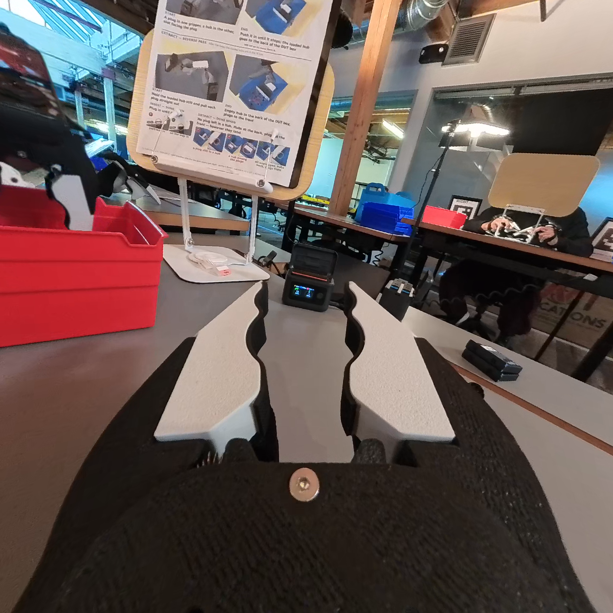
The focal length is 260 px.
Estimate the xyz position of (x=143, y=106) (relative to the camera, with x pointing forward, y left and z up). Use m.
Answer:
(0.445, 0.282, 0.345)

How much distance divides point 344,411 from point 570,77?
413.2 cm

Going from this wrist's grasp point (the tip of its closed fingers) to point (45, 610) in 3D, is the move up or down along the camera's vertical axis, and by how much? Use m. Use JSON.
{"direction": "down", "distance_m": 0.060}

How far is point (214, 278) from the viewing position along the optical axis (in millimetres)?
437

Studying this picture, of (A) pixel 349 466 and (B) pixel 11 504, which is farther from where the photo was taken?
(B) pixel 11 504

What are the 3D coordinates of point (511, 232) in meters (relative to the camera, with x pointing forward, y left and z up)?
(1.354, -1.081, 0.389)

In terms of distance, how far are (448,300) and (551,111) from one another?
124.2cm

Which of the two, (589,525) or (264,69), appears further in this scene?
(264,69)

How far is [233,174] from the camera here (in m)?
0.42

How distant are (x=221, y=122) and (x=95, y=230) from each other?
0.27 m

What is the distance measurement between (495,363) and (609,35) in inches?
156.77

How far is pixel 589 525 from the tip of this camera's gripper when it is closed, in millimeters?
254

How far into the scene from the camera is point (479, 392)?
0.29 meters

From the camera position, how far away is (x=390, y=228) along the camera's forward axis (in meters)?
1.74

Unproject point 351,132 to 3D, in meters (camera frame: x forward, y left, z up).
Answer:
(2.642, -0.467, 1.792)

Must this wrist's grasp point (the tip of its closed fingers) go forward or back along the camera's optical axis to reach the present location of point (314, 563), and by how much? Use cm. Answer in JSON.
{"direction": "back", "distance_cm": 11.2}

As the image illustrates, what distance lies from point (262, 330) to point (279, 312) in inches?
10.88

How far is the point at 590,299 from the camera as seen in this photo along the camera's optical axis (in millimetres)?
2697

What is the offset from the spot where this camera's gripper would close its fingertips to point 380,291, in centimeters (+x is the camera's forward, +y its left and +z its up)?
(36.4, -14.9, 1.7)

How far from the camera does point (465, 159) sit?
3.22 metres

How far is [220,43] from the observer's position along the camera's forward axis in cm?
42.4

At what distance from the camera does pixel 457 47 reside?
296.6 centimetres

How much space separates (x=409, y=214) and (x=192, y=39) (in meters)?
1.68

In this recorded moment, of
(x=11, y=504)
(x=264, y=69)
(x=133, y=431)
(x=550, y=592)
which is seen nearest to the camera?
(x=550, y=592)

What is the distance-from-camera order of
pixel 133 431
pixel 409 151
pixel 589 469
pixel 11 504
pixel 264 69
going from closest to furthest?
pixel 133 431 < pixel 11 504 < pixel 589 469 < pixel 264 69 < pixel 409 151

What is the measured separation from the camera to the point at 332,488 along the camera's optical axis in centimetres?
4.9
